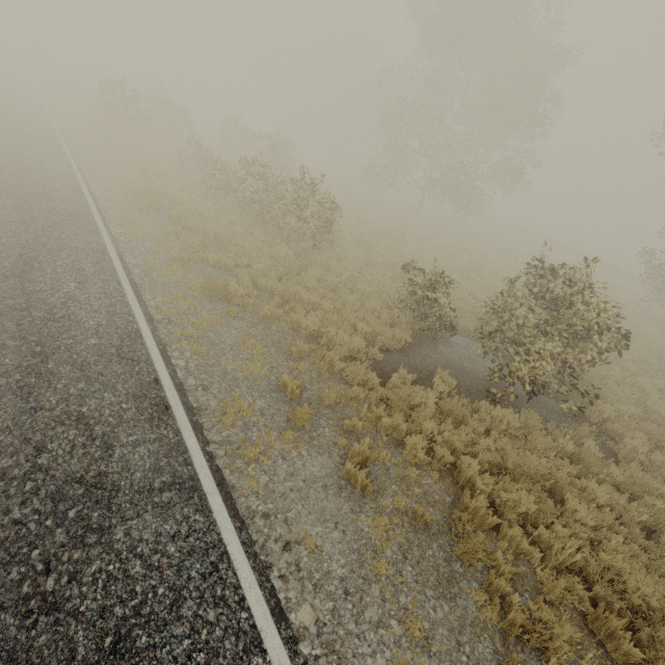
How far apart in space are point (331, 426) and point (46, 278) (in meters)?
7.03

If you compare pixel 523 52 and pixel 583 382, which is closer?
pixel 583 382

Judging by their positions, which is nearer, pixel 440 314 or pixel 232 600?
pixel 232 600

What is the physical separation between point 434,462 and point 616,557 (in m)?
2.86

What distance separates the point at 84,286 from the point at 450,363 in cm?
968

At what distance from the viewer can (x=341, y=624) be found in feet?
12.4

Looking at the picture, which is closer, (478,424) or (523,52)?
(478,424)

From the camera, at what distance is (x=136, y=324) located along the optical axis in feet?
22.9

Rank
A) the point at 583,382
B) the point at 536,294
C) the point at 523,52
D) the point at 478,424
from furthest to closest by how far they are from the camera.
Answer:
the point at 523,52, the point at 583,382, the point at 536,294, the point at 478,424

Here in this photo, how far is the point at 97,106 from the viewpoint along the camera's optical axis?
28.5 m

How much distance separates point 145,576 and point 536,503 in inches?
233

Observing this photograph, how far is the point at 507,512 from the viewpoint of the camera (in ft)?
18.1

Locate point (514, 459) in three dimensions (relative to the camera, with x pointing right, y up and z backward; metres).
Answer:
(3.50, -2.44, -6.38)

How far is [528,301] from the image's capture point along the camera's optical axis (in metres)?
8.20

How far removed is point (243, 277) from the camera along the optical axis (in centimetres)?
984

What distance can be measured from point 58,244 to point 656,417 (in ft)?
57.2

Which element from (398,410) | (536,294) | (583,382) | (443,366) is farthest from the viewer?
(583,382)

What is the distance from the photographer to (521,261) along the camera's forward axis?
23875 millimetres

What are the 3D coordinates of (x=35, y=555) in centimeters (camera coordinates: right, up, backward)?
(-302, -227, -338)
